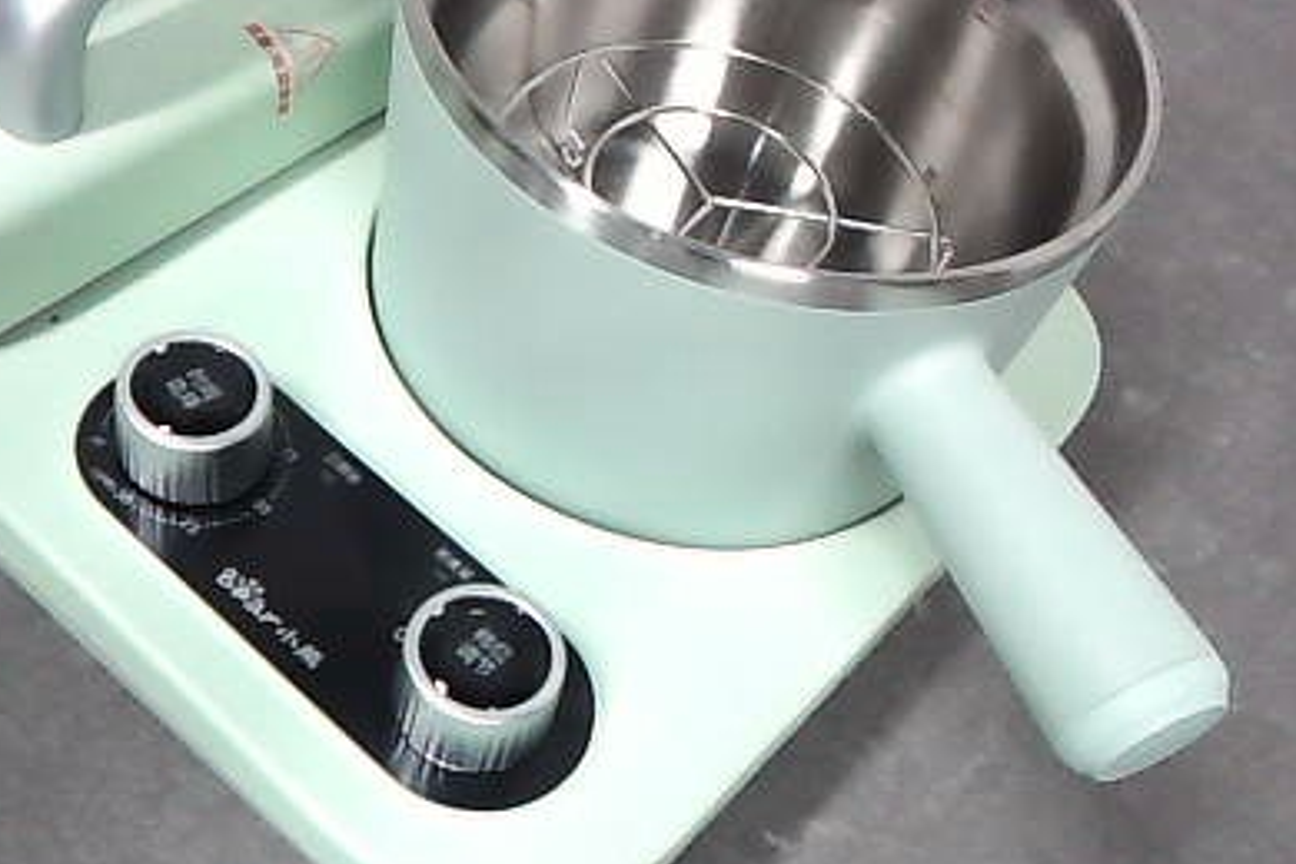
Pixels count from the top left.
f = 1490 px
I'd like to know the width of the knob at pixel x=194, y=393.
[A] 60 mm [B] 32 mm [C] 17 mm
B

